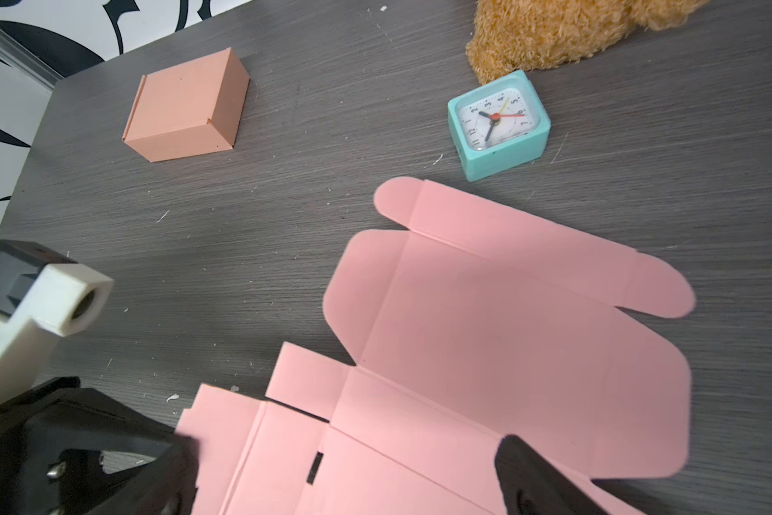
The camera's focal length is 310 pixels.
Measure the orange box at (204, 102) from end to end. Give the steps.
Actual size ≈ 16.0 cm
Endpoints: (129, 115), (245, 96)
Size in the image = √((245 - 129)² + (115 - 96)²) = 118 px
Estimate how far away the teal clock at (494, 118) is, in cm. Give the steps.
Actual size ≈ 6.5 cm
Endpoints: (481, 86), (515, 165)
Size in the image = √((515 - 481)² + (165 - 86)²) = 86 px
Depth = focal length × actual size / size in the image = 310 × 6.5 / 86 = 23.4 cm
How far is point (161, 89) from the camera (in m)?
0.40
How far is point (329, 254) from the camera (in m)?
0.29
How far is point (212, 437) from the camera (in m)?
0.18
